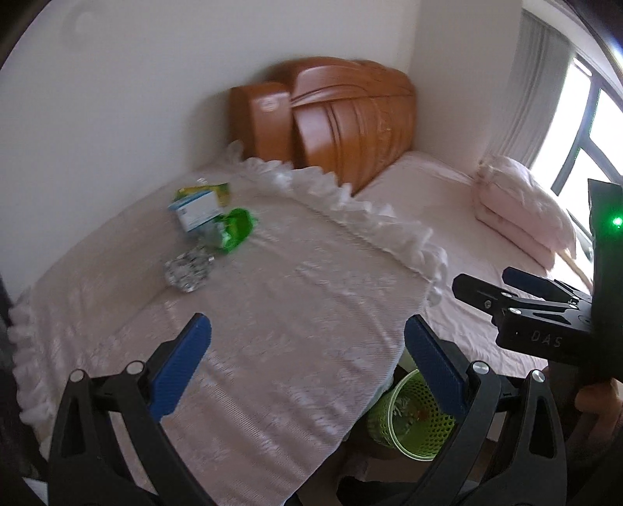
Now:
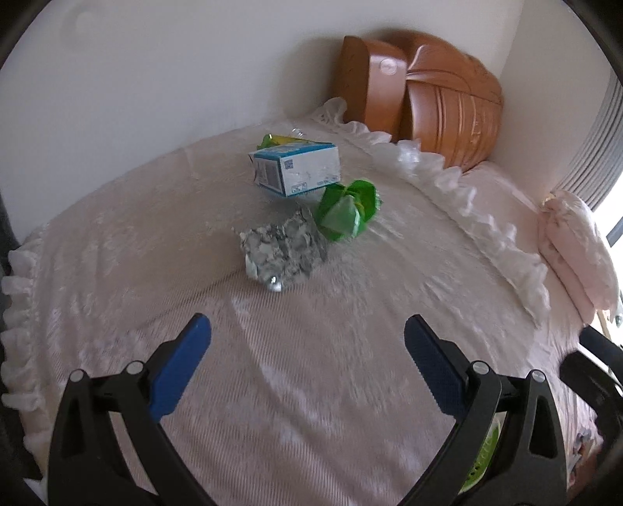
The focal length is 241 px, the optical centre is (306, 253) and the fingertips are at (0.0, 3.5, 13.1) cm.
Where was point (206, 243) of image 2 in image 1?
[147, 272]
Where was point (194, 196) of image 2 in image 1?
[136, 244]
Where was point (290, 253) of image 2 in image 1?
[197, 267]
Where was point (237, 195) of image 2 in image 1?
[164, 237]
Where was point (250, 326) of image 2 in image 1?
[177, 316]
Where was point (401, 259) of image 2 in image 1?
[276, 255]
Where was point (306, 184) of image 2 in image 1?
[198, 221]
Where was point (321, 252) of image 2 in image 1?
[217, 263]
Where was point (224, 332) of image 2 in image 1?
[163, 325]
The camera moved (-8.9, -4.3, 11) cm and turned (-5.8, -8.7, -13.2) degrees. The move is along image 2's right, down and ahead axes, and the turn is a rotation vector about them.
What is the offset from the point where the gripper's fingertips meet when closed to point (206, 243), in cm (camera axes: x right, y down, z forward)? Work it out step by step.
In image 1: (147, 272)
Lens distortion: too large to triangulate
Depth ≈ 23.5 cm
Right of the camera ≈ -10.5 cm
Down from the camera ≈ -1.1 cm
Offset = (right, down, depth) - fingertips = (-10.5, -1.1, 23.5) - (0.0, 3.5, 13.1) = (-10.5, -4.6, 10.4) cm
Is that point where the fingertips would close? no
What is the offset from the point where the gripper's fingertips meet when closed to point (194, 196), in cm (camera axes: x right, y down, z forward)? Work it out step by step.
In image 1: (136, 244)
Lens distortion: too large to triangulate
Depth ≈ 27.6 cm
Right of the camera ≈ -14.4 cm
Down from the camera ≈ -7.3 cm
Offset = (right, down, depth) - fingertips = (-14.4, -7.3, 27.6) - (0.0, 3.5, 13.1) = (-14.4, -10.8, 14.5) cm
Is that point where the fingertips would close? no
